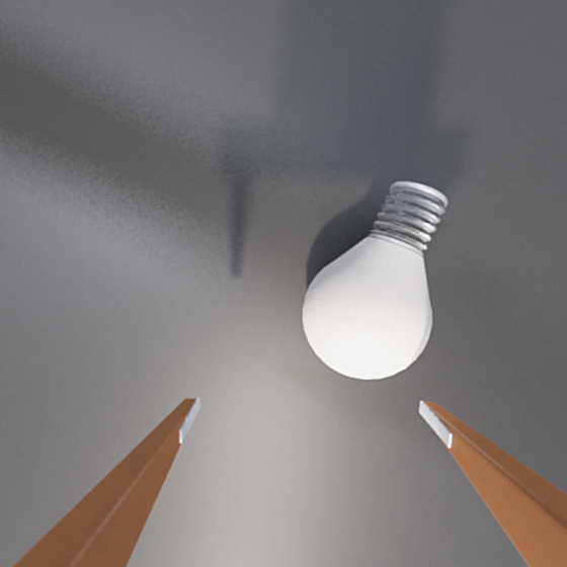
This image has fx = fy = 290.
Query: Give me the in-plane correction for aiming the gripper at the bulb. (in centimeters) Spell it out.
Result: Three centimetres to the right, then four centimetres up.
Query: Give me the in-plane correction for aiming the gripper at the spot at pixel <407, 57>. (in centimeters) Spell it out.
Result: Five centimetres to the right, then fifteen centimetres up.
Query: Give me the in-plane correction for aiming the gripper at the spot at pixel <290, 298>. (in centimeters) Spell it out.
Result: One centimetre to the left, then three centimetres up.
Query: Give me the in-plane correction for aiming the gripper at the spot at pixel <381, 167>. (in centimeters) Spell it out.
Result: Four centimetres to the right, then ten centimetres up.
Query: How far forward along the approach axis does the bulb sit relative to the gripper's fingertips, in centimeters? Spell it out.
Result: One centimetre.
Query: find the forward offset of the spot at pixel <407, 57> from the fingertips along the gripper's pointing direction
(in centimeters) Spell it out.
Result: Six centimetres.
